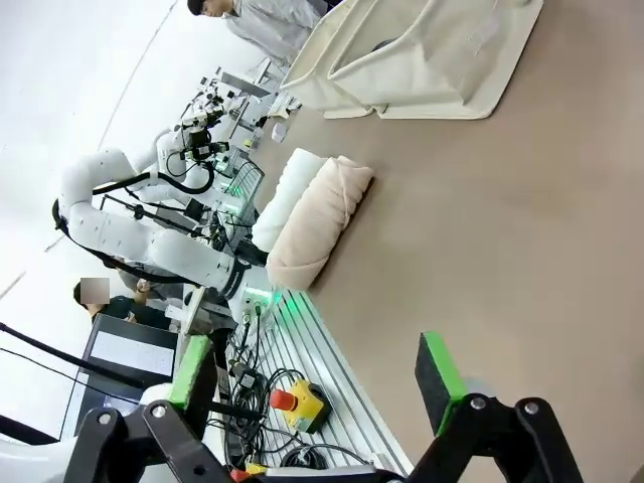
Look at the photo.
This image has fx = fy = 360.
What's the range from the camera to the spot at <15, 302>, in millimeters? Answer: The camera is 2922 millimeters from the spot at <15, 302>.
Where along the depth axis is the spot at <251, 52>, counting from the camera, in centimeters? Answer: Approximately 464.1 centimeters.
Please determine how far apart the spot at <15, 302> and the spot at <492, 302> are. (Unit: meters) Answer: approx 4.406 meters
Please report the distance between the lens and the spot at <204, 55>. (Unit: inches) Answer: Estimated at 176.9 inches.
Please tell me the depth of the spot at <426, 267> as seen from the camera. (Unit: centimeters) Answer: It's about 37.4 centimeters away.
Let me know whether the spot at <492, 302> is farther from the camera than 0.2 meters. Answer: Yes.
